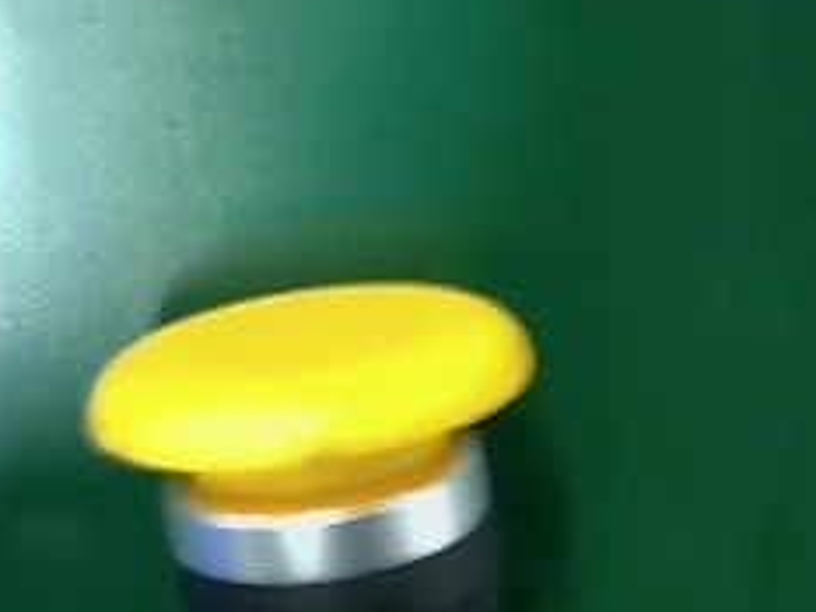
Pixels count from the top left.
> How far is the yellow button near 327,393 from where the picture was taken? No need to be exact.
Roughly 14 centimetres from the viewpoint.
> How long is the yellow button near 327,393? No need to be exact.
I'd put the yellow button near 327,393 at 4 centimetres.
